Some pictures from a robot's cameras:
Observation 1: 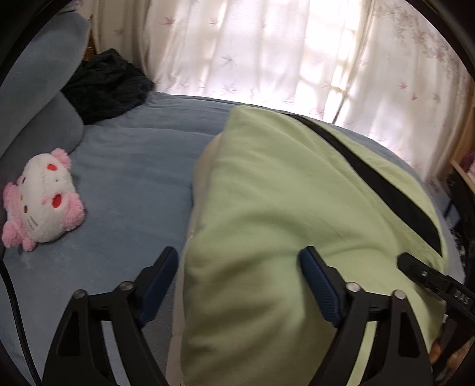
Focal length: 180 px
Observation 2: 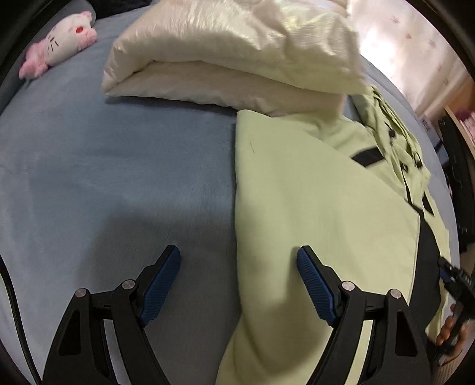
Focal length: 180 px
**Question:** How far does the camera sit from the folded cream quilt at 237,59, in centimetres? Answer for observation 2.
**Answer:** About 10.7 centimeters.

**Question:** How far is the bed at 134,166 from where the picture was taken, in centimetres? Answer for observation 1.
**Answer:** The bed at 134,166 sits about 34.7 centimeters away.

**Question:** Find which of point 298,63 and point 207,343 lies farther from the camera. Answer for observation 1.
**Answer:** Point 298,63 is further.

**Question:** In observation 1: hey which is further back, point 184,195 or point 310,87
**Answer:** I'd go with point 310,87.

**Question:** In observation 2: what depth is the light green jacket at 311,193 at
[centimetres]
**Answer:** Its depth is about 13.3 centimeters.

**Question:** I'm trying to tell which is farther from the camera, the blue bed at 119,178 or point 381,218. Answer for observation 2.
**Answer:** Point 381,218.

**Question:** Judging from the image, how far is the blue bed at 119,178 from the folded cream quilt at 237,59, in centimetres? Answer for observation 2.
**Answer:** They're about 12.9 centimeters apart.

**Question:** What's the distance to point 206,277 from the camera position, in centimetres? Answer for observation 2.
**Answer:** Maybe 10.9 centimeters.

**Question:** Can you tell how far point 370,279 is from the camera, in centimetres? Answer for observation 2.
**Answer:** Depth: 11.7 centimeters.

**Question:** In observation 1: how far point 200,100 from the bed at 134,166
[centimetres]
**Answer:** Around 51.4 centimeters.

